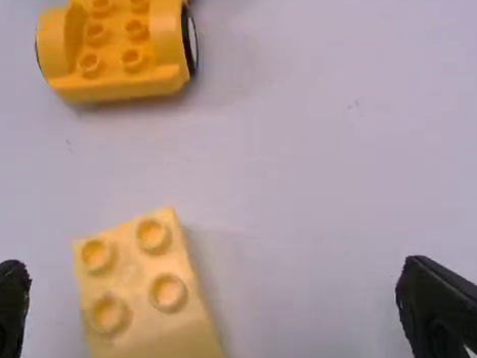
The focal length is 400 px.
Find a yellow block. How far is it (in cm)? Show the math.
Location: (153, 320)
Opposite edges: (84, 330), (200, 290)
Span in the image = √((200 - 84)² + (330 - 290)²) = 123 px
True span ≈ 3.2 cm
Distance from the camera = focal length × true span / span in the image = 400 × 3.2 / 123 = 10.4 cm
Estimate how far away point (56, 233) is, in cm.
14.1
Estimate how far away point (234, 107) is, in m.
0.159
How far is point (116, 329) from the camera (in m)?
0.102
